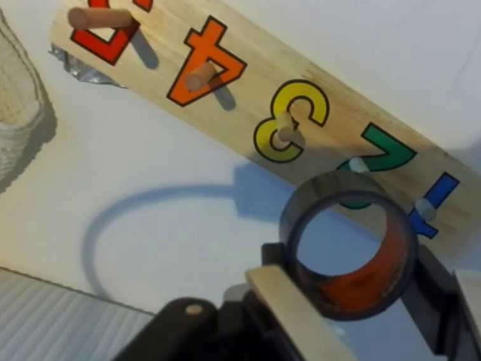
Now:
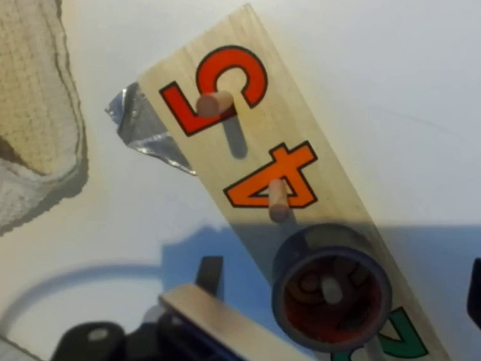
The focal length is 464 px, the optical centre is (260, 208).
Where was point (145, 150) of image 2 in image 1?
[97, 80]
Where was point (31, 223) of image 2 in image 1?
[25, 173]
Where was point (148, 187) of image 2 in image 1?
[110, 113]
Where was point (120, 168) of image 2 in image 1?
[81, 103]
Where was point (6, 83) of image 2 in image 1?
out of view
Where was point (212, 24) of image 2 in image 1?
out of view
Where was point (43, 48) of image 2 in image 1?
out of view
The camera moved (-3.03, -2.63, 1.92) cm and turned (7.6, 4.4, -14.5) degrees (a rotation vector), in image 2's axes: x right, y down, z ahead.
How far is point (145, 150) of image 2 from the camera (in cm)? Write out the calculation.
In image 1: (97, 80)
Lens distortion: small
Corrected for the turn = (97, 80) rotated by (-7.6, -4.4, 14.5) degrees = (92, 101)
Disparity in x = 92 − 145 = -53 px
Pixels from centre = 92 − 260 = -168 px
Depth = (focal length × move right − pixels from centre × move ahead) ÷ disparity = (464 × (-3.03) − (-168) × 1.92) ÷ (-53) = (-1405.92 − (-322.56)) ÷ (-53) = -1083.36 ÷ (-53) = 20.4 cm
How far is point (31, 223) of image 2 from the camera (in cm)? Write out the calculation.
In image 1: (25, 173)
Lens distortion: small
Corrected for the turn = (25, 173) rotated by (-7.6, -4.4, 14.5) degrees = (-9, 170)
Disparity in y = 170 − 223 = -53 px
Pixels from centre = 170 − 208 = -38 px
Depth = (focal length × move down − pixels from centre × move ahead) ÷ disparity = (464 × (-2.63) − (-38) × 1.92) ÷ (-53) = (-1220.32 − (-72.96)) ÷ (-53) = -1147.36 ÷ (-53) = 21.6 cm
